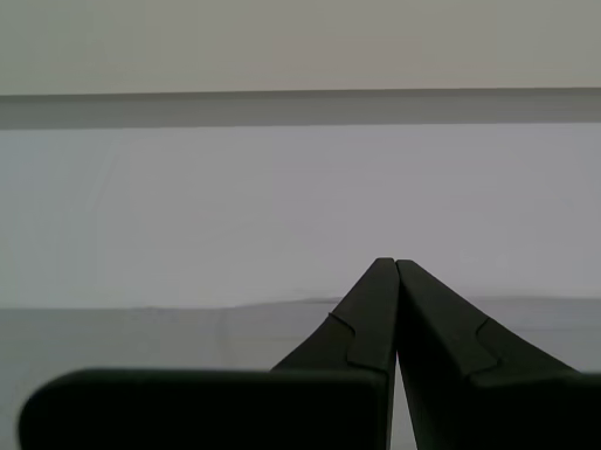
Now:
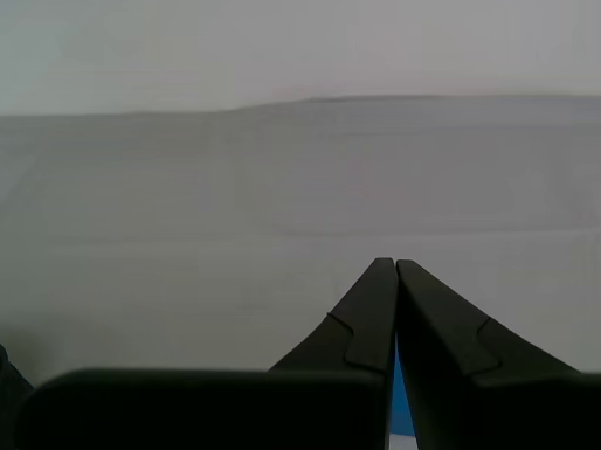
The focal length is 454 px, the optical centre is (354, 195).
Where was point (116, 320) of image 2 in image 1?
out of view
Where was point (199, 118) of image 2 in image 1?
[207, 320]
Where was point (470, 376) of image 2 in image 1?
on the gripper
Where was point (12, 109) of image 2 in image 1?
[30, 306]
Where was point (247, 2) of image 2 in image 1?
[262, 220]
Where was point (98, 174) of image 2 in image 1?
hidden
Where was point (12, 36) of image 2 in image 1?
[49, 243]
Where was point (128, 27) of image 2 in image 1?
[153, 238]
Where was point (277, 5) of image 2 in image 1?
[288, 222]
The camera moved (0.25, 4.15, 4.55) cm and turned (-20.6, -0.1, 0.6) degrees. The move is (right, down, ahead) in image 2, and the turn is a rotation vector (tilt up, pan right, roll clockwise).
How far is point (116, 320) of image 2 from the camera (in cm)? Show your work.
Match in image 1: out of view, so can't triangulate
Depth ≈ 35.4 cm
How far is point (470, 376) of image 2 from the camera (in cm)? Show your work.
Match in image 1: it moves with the camera, so can't triangulate
Depth ≈ 5.6 cm
